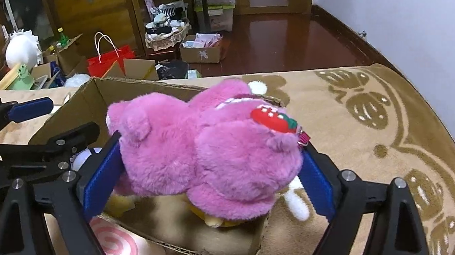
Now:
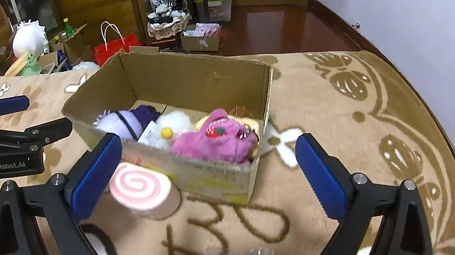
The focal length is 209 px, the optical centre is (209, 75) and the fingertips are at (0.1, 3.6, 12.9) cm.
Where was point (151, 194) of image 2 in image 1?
out of view
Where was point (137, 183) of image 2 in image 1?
[113, 244]
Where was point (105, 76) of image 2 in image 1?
[80, 106]
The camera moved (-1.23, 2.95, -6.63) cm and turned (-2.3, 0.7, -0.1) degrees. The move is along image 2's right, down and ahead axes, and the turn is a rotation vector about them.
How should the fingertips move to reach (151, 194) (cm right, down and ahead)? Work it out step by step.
In image 1: out of view, so can't triangulate
Depth: about 18.9 cm
Right of the camera: about -6.1 cm
Down from the camera: about 12.7 cm
From the fingertips = (right, down, depth) - fingertips = (-6.1, 12.7, 18.9) - (0.1, 3.6, 12.9) = (-6.2, 9.1, 6.0) cm
Would closing now pinch that exact spot? no
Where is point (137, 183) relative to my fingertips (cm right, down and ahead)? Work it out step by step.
In image 1: (113, 244)
Lens distortion: too large to triangulate
Depth: about 20.1 cm
Right of the camera: about -8.0 cm
Down from the camera: about 12.1 cm
From the fingertips = (right, down, depth) - fingertips = (-8.0, 12.1, 20.1) - (0.1, 3.6, 12.9) = (-8.1, 8.5, 7.2) cm
Would closing now pinch that exact spot? no
